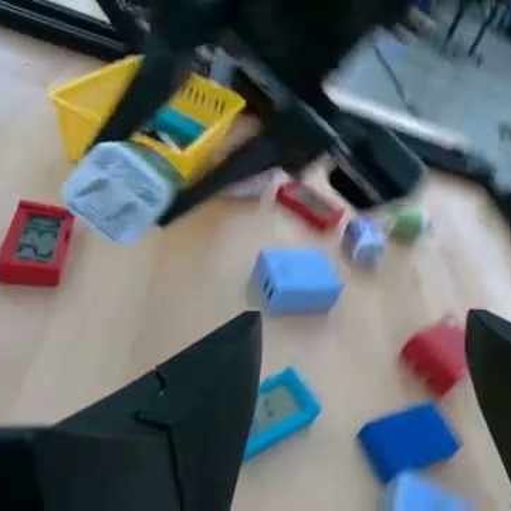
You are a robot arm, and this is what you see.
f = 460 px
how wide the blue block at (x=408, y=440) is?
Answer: It's about 34 mm across.
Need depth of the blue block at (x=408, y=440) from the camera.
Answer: Roughly 287 mm.
